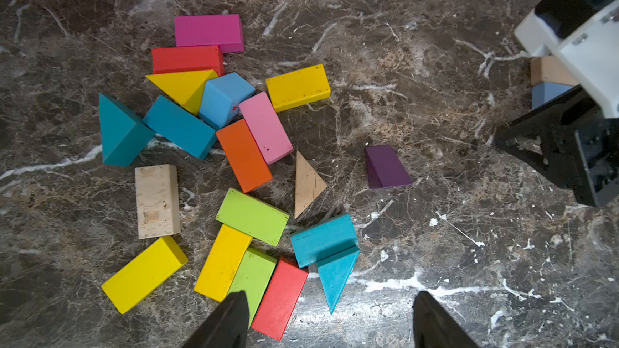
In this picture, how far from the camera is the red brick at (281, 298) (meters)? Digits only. 0.217
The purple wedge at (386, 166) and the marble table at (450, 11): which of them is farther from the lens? marble table
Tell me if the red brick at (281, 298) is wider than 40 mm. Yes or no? no
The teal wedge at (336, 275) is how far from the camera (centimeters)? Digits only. 20.9
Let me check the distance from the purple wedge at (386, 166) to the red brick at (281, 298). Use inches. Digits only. 5.9
